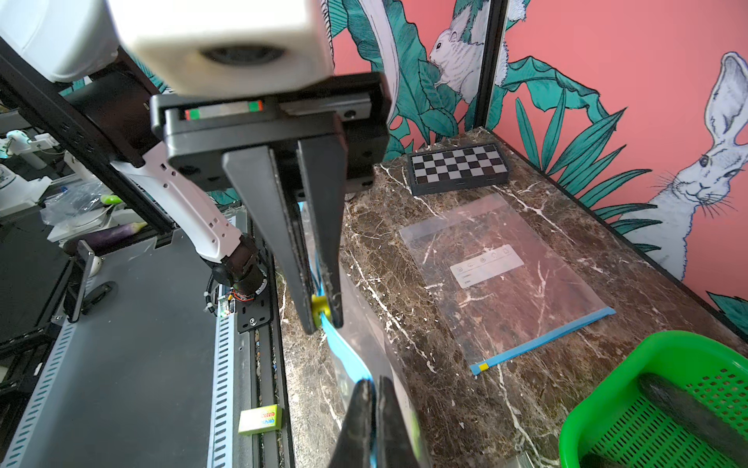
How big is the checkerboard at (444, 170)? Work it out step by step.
Real size ≈ 24.2 cm
Edge pixels: (408, 175), (504, 162)
Size in pixels = √((504 - 408)² + (175 - 162)²) = 97 px
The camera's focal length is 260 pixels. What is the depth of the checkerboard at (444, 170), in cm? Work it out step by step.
Depth = focal length × real size / size in pixels = 260 × 24.2 / 97 = 64.9 cm
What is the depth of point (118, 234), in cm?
74.0
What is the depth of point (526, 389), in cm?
40.6
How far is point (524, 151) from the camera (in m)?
0.734
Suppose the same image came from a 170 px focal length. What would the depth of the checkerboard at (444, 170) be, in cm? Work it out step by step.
Depth = focal length × real size / size in pixels = 170 × 24.2 / 97 = 42.4 cm
